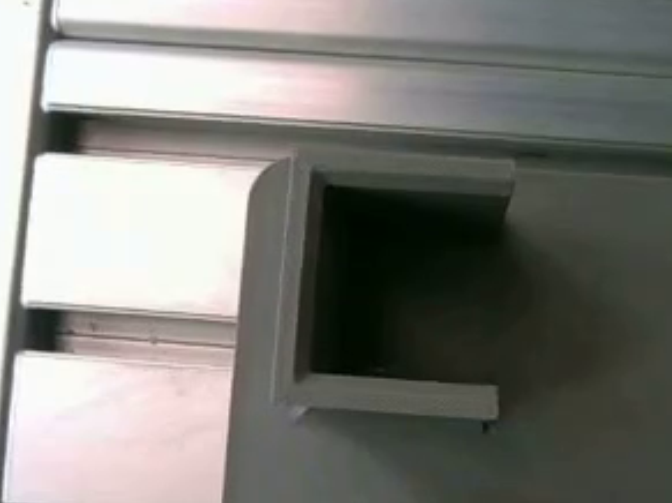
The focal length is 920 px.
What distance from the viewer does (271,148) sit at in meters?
0.19

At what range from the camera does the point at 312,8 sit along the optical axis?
0.627 feet

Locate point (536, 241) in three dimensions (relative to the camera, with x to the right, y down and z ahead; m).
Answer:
(0.038, -0.002, 0.172)

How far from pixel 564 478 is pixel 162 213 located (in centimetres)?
9.3

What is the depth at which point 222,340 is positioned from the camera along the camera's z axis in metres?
0.18

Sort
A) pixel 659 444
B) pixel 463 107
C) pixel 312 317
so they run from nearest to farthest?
pixel 312 317, pixel 659 444, pixel 463 107

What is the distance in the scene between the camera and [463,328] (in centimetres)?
17.0

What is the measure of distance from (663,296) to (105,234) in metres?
0.11

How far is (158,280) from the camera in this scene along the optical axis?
0.18 meters

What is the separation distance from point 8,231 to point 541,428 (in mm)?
112

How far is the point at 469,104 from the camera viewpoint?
0.18 m

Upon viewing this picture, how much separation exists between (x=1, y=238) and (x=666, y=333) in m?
0.13

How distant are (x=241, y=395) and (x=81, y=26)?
0.08m

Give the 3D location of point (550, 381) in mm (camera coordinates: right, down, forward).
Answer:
(40, 24, 167)

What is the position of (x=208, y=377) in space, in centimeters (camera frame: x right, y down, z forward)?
(-2.5, 2.5, 18.0)

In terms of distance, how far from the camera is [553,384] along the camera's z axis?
0.547 ft

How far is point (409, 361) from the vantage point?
0.558ft

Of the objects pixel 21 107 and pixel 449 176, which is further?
pixel 21 107

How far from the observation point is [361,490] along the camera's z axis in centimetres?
16.6

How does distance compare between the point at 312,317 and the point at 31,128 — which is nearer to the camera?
the point at 312,317

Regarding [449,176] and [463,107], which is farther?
[463,107]

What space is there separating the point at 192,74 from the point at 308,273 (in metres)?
0.07

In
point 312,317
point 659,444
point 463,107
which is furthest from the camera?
point 463,107
